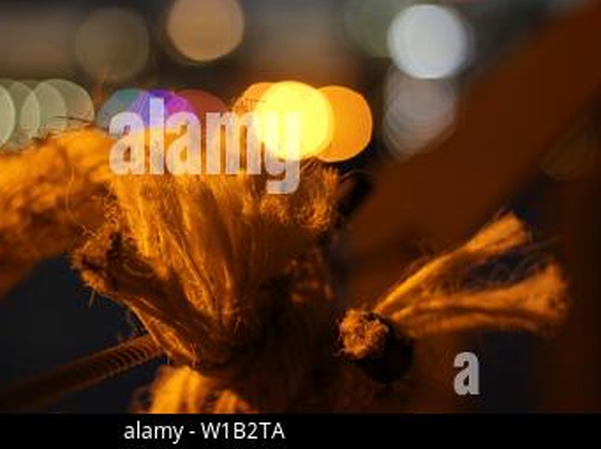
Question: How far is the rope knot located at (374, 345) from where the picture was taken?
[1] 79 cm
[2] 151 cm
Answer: 1

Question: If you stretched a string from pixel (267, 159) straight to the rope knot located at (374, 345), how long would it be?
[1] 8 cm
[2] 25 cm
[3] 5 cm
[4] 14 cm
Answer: 1

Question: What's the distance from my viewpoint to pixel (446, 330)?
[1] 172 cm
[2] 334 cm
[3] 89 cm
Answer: 3

